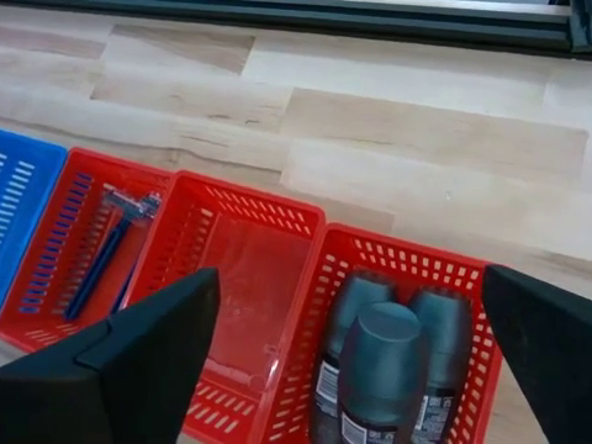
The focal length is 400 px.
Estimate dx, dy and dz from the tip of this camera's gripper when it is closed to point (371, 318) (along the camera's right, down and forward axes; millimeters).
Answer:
(19, 28, 82)

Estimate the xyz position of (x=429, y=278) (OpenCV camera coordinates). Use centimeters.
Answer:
(8.3, 3.5, 24.3)

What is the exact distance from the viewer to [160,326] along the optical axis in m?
0.08

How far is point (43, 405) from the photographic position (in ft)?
0.16

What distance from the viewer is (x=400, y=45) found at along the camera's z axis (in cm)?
31.3

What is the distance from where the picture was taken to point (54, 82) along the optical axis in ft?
1.42

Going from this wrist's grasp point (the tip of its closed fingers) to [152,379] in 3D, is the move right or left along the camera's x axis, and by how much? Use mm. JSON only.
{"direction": "left", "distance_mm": 44}

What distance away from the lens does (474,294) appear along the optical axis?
0.23 metres

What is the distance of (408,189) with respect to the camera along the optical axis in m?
0.28

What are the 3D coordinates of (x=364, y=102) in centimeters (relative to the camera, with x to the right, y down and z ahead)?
(5.4, -9.4, 31.2)

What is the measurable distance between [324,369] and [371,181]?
0.14 meters

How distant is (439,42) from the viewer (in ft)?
0.98

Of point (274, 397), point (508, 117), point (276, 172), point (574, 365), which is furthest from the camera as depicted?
point (276, 172)

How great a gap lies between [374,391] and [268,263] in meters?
0.14

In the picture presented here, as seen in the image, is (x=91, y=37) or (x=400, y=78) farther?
(x=91, y=37)

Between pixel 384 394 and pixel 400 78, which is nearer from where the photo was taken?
pixel 384 394

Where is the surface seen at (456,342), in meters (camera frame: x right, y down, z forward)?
(0.090, 0.067, 0.217)

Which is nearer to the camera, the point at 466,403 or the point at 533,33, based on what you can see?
the point at 466,403

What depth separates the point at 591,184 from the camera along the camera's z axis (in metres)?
0.24

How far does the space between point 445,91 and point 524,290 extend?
243 millimetres

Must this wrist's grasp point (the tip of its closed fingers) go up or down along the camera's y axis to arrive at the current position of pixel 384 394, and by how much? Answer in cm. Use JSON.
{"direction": "down", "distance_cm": 6.2}

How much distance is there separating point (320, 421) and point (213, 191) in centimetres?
16.7

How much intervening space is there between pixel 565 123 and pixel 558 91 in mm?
25

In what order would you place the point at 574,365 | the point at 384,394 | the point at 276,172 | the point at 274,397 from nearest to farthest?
the point at 574,365
the point at 384,394
the point at 274,397
the point at 276,172

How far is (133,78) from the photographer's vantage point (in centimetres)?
39.6

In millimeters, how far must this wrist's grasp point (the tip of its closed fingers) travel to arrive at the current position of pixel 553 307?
46

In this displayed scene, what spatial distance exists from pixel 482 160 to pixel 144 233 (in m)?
0.27
